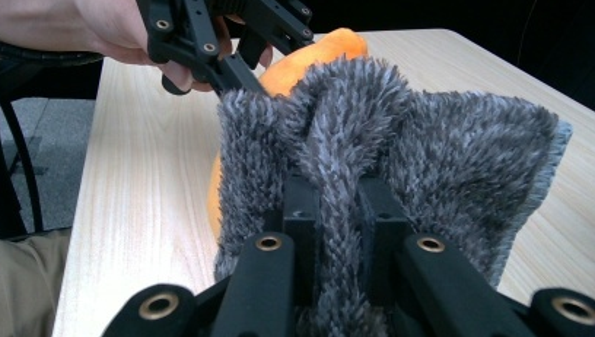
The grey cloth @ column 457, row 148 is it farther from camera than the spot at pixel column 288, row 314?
yes

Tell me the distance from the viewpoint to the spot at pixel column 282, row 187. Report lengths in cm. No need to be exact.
9 cm

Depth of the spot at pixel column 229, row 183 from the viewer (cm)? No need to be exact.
9 cm

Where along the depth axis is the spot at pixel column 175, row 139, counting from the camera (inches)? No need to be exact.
12 in

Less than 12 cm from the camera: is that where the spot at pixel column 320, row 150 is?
yes

